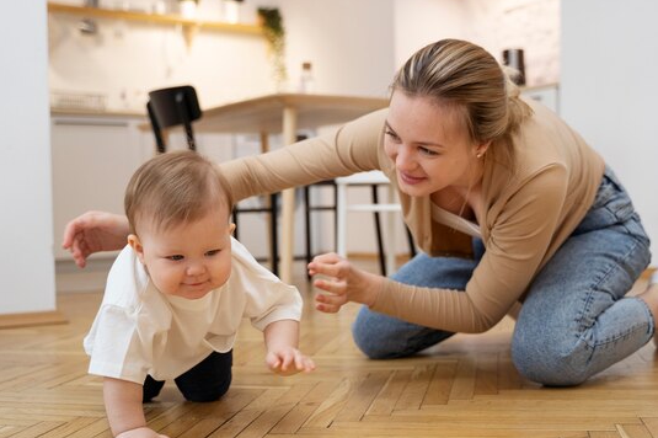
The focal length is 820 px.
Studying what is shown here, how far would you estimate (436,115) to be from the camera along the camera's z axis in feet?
4.42

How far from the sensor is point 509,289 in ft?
5.35

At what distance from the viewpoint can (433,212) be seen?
170cm

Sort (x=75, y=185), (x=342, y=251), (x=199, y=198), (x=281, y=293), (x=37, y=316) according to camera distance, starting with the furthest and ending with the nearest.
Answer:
(x=75, y=185) → (x=342, y=251) → (x=37, y=316) → (x=281, y=293) → (x=199, y=198)

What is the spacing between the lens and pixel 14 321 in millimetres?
2757

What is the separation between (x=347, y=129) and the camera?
1713 mm

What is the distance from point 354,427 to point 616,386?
1.94ft

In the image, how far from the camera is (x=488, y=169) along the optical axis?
151 cm

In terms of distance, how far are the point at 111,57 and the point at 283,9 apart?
154 centimetres

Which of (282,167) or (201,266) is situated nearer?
(201,266)

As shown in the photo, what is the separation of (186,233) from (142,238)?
0.10 meters

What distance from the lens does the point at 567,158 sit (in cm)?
161

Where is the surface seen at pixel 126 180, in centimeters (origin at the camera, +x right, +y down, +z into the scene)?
(-143, -27, 583)

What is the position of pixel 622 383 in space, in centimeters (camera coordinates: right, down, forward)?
(59, 33, 163)

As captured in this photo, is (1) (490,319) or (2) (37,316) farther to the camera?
(2) (37,316)

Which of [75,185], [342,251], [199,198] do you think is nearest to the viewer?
[199,198]

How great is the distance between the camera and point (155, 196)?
1.21 metres

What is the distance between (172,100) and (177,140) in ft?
6.76

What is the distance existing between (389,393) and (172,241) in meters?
0.59

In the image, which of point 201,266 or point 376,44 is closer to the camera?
point 201,266

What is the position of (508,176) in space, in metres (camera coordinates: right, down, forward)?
(0.33, -0.08, 1.50)

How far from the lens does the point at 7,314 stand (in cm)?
277

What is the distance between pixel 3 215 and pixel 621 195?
1.97m
